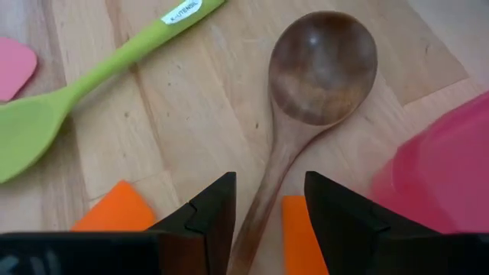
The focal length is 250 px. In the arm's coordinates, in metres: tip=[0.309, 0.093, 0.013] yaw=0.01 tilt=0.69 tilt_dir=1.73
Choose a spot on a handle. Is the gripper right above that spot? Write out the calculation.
Handle: pixel (267, 183)
Spot straight below the gripper: (271, 188)
Gap right in the image ~ -0.002 m
Gap up in the image ~ 0.003 m
Image right, in the arm's axes = (cos(yaw), sin(yaw)) = (cos(0.01), sin(0.01)) = (1.000, 0.010)
Image up, in the arm's axes = (-sin(yaw), cos(yaw)) = (-0.010, 1.000)
Move = gap right * image right + gap up * image up = -0.002 * (1.000, 0.010) + 0.003 * (-0.010, 1.000) = (-0.002, 0.003) m
Target = tip + move = (0.309, 0.093) + (-0.002, 0.003) = (0.307, 0.096) m
Distance to move = sqrt((-0.002)**2 + 0.003**2) = 0.004 m
Lined up (within 0.02 m)? 0.004 < 0.02, so yes
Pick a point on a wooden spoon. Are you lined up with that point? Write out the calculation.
Wooden spoon: pixel (321, 69)
Spot straight below the gripper: (271, 188)
Gap right in the image ~ 0.030 m
Gap up in the image ~ 0.065 m
Image right, in the arm's axes = (cos(yaw), sin(yaw)) = (cos(0.01), sin(0.01)) = (1.000, 0.010)
Image up, in the arm's axes = (-sin(yaw), cos(yaw)) = (-0.010, 1.000)
Move = gap right * image right + gap up * image up = 0.030 * (1.000, 0.010) + 0.065 * (-0.010, 1.000) = (0.029, 0.065) m
Target = tip + move = (0.309, 0.093) + (0.029, 0.065) = (0.338, 0.158) m
Distance to move = sqrt(0.029**2 + 0.065**2) = 0.071 m
Lined up (within 0.02 m)? 0.071 >= 0.02, so no
